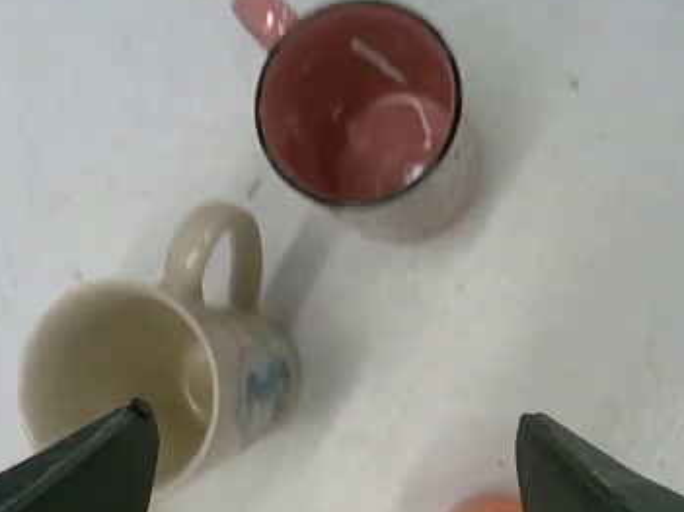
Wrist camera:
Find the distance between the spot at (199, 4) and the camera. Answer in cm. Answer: 47.1
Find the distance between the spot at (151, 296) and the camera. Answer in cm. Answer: 31.6
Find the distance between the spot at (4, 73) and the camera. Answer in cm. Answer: 49.9
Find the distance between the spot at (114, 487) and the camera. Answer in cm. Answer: 12.5
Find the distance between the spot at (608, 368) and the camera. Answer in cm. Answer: 39.3
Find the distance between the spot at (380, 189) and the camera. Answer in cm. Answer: 42.2
